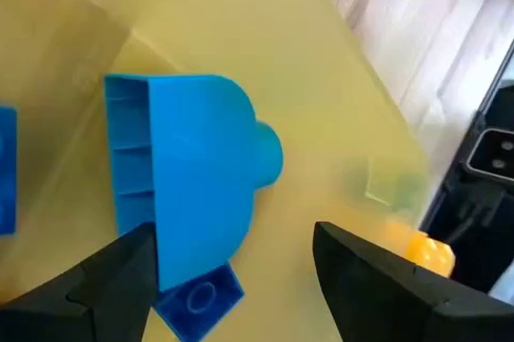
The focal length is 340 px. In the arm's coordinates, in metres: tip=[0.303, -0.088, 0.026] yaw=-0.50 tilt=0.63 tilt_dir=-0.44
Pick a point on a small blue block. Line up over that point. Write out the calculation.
Small blue block: pixel (193, 306)
Going straight down, the gripper lands at: (237, 237)
Offset right in the image ≈ -0.010 m
Offset up in the image ≈ -0.029 m
Image right, in the arm's axes = (cos(yaw), sin(yaw)) = (cos(-0.50), sin(-0.50)) = (0.878, -0.479)
Image up, in the arm's axes = (-sin(yaw), cos(yaw)) = (0.479, 0.878)
Move = offset right * image right + offset up * image up = -0.010 * (0.878, -0.479) + (-0.029) * (0.479, 0.878) = (-0.023, -0.021) m
Goal = tip + move = (0.303, -0.088) + (-0.023, -0.021) = (0.280, -0.109) m
Length of the move = sqrt((-0.023)^2 + (-0.021)^2) = 0.031 m
Already lined up (within 0.02 m)? 0.031 >= 0.02, so no
